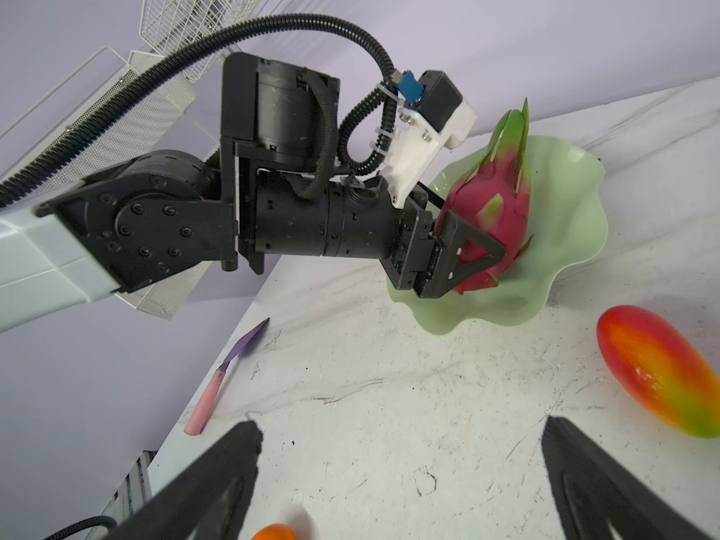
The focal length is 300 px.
Operator: Which direction of camera yaw, left or right, would take the fruit bowl seen at (566, 212) farther from the middle of the image?
Robot: left
Operator: After mirroring the image left-to-right, is the fruit bowl seen at (566, 212) on the right or left side?
Robot: left
Operator: If this photo were printed and then turned round through a half circle, which side would the dragon fruit seen at (488, 197) be on, left or right?
Robot: left
